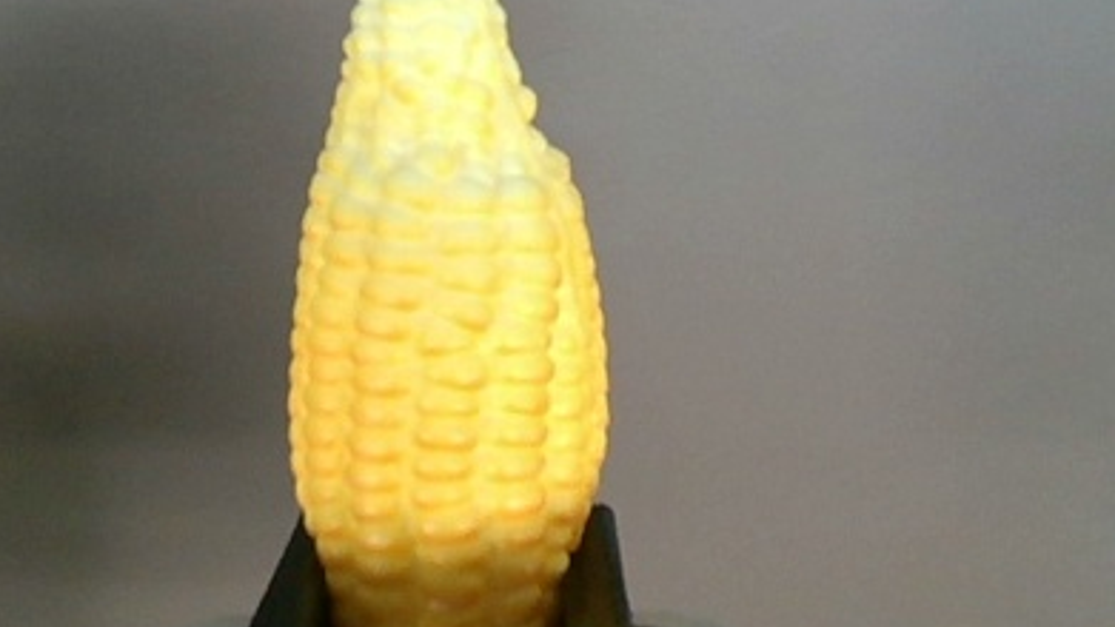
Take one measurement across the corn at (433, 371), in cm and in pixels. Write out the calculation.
True size ≈ 4.1 cm
Endpoints: (292, 371), (603, 371)
Size in the image = 603 - 292 = 311 px
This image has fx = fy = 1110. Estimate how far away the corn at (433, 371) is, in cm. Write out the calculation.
Distance = focal length * true size / size in the image = 1110 * 4.1 / 311 = 14.6 cm
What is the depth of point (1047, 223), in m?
0.415
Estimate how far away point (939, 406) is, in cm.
43.6
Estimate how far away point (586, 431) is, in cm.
14.4
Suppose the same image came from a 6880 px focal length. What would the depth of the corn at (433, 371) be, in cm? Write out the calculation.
Distance = focal length * true size / size in the image = 6880 * 4.1 / 311 = 90.7 cm
